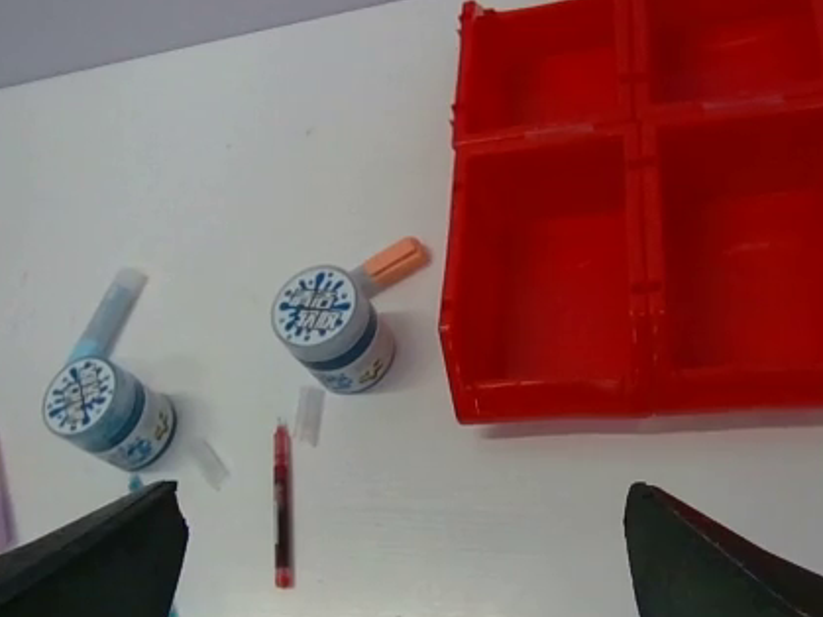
the red four-compartment tray near <643, 177> fingertip range: 37.0 centimeters.
the red pen near <281, 429> fingertip range: 42.2 centimeters.
